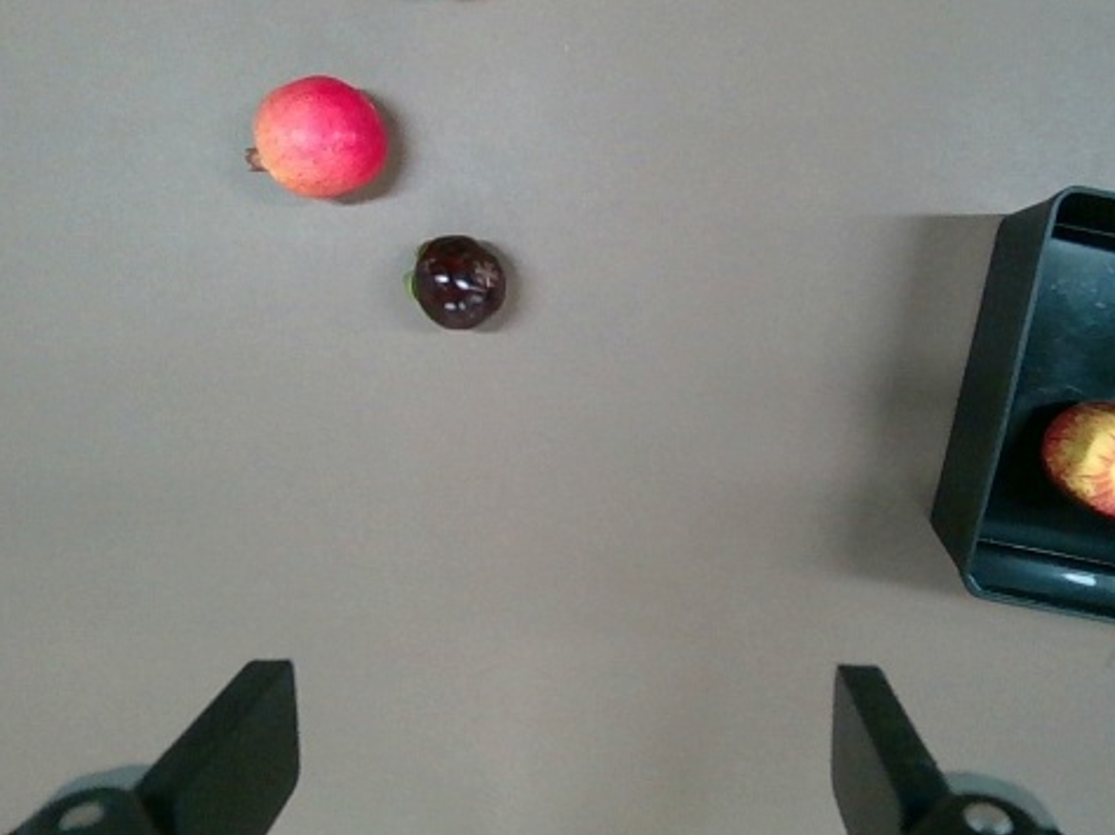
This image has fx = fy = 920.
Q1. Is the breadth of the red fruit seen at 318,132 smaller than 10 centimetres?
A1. yes

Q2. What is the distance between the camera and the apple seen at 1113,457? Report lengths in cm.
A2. About 55.2 centimetres from the camera.

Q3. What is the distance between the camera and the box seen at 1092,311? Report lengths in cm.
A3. Roughly 60.7 centimetres.

